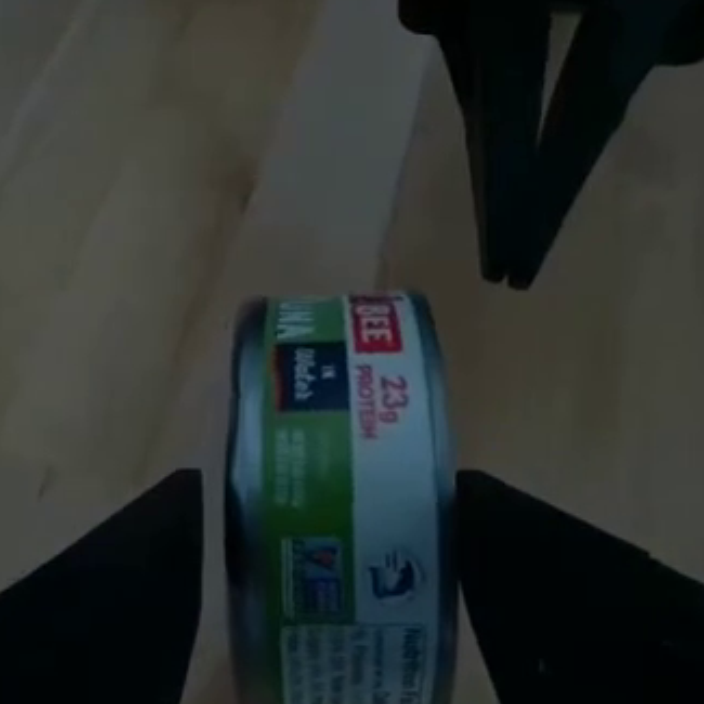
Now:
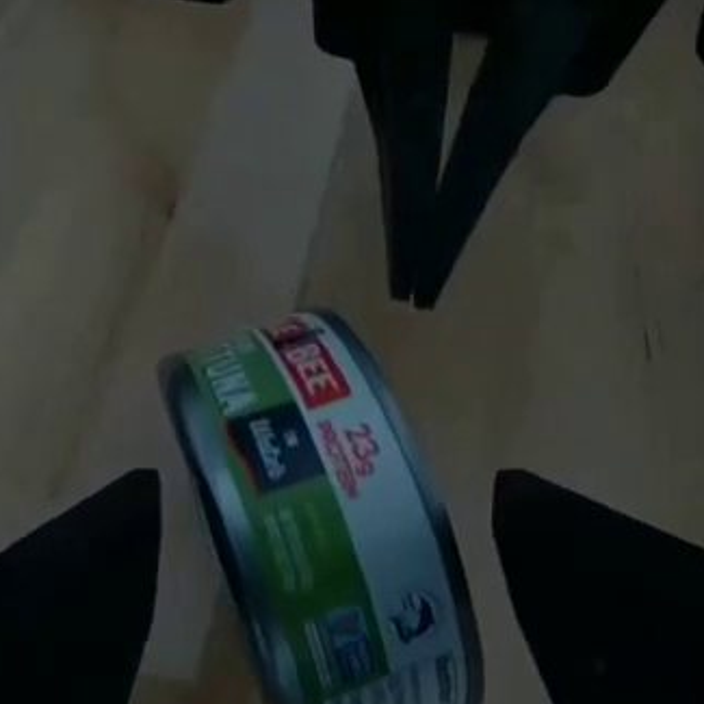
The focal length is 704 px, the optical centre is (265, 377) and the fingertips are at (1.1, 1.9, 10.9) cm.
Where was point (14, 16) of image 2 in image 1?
[88, 10]
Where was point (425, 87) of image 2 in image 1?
[519, 57]
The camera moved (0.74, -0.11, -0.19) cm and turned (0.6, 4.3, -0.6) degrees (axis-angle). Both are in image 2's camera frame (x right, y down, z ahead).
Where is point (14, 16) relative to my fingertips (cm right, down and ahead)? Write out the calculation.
Match in image 1: (88, 10)
Lens distortion: small, but the parallax is too slight for a reliable depth
Estimated depth ≈ 27.4 cm
Right of the camera ≈ -9.9 cm
Down from the camera ≈ -14.2 cm
From the fingertips = (right, down, depth) - fingertips = (-9.9, -14.2, 27.4) - (1.1, 1.9, 10.9) = (-11.0, -16.1, 16.5) cm
Would the fingertips close on that exact spot? no
